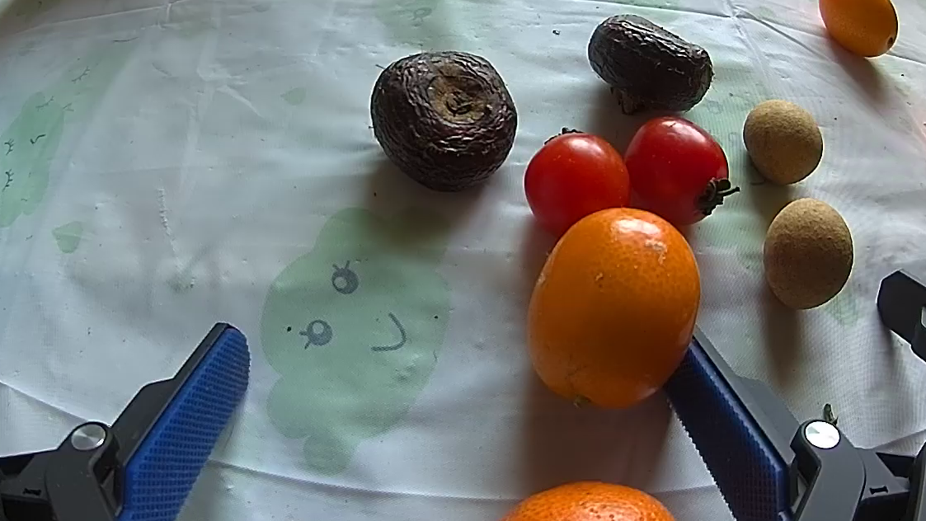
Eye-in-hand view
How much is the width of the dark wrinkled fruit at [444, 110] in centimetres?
Roughly 3.7 centimeters.
